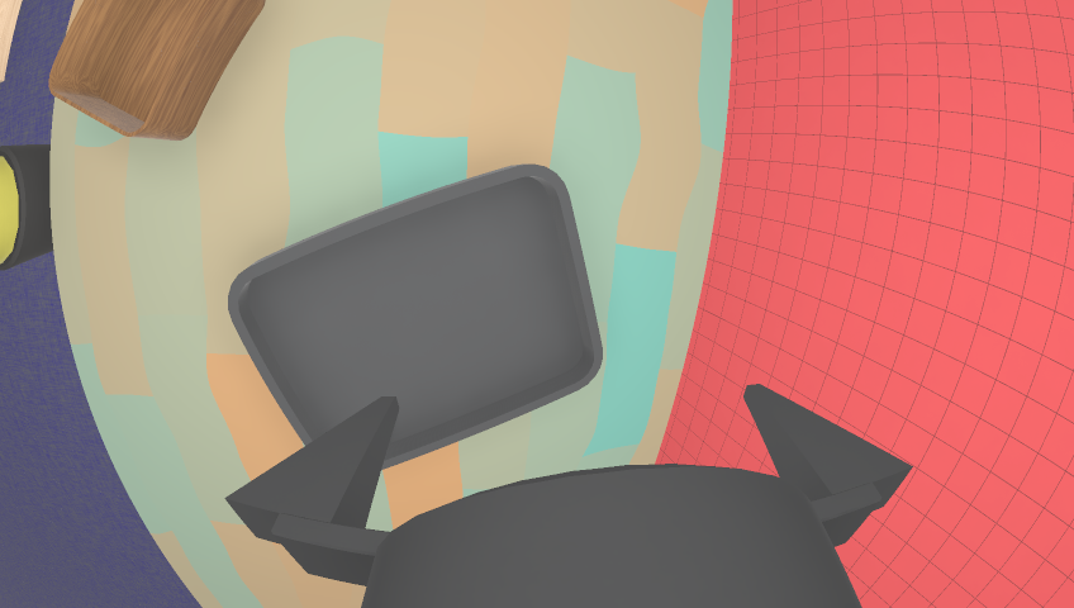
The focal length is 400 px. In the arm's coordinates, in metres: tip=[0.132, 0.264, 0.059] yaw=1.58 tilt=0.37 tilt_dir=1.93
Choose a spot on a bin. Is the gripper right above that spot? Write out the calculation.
Bin: pixel (183, 79)
Where the gripper would land: (474, 275)
Gap right in the image ≈ -0.153 m
Gap up in the image ≈ 0.133 m
Image right, in the arm's axes = (cos(yaw), sin(yaw)) = (cos(1.58), sin(1.58)) = (-0.009, 1.000)
Image up, in the arm's axes = (-sin(yaw), cos(yaw)) = (-1.000, -0.009)
Move = gap right × image right + gap up × image up = -0.153 × (-0.009, 1.000) + 0.133 × (-1.000, -0.009) = (-0.132, -0.154) m
New position = tip + move = (0.132, 0.264) + (-0.132, -0.154) = (0.000, 0.110) m
Length of the move = √((-0.132)² + (-0.154)²) = 0.203 m
Lined up (within 0.02 m)? 0.203 ≥ 0.02, so no
